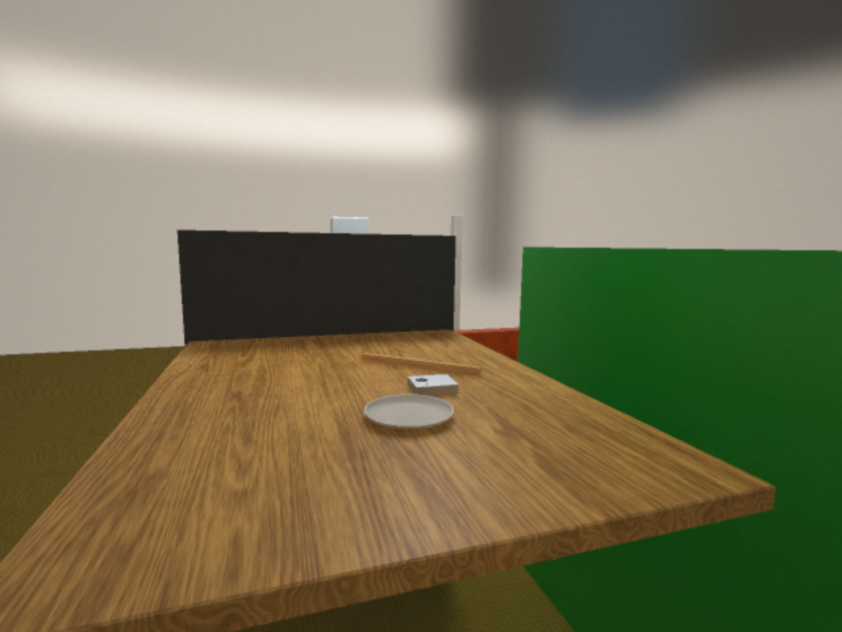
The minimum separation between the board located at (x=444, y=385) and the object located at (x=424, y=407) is 2.6 cm.
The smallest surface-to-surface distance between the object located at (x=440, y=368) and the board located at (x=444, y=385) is 6.9 cm.
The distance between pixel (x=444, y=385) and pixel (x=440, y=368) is 15.1 cm.
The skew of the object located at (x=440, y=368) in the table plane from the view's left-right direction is 24 deg.
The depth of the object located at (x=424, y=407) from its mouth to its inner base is 1.0 cm.
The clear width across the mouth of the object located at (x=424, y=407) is 13.0 cm.
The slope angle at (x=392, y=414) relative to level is 0 deg.
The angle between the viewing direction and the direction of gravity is 81 deg.
